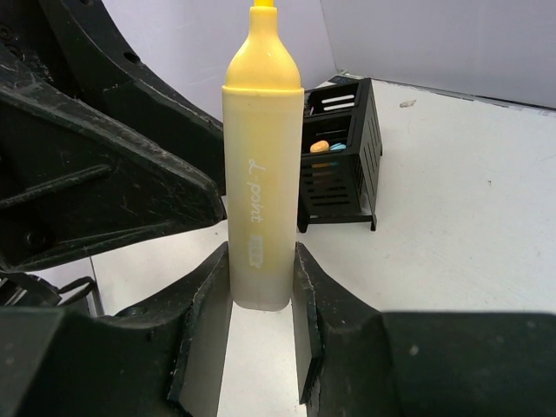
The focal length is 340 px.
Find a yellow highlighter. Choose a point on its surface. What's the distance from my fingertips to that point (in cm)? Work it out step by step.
Where the fingertips would meet: at (263, 251), depth: about 14.9 cm
Yellow highlighter: at (261, 91), depth: about 9.1 cm
Ahead = object depth - fingertip depth = 9.1 - 14.9 = -5.8 cm
Right of the fingertips: about 0.2 cm
Down from the fingertips: about -4.9 cm
Straight-line distance = sqrt(ahead^2 + right^2 + down^2) = sqrt((-5.8)^2 + 0.2^2 + (-4.9)^2) = 7.6 cm
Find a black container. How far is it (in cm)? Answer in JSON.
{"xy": [339, 182], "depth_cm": 42.6}
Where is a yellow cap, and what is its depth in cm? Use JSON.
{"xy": [263, 65], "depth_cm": 8.9}
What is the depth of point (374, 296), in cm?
39.1
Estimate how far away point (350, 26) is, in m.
0.779
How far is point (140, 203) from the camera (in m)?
0.101
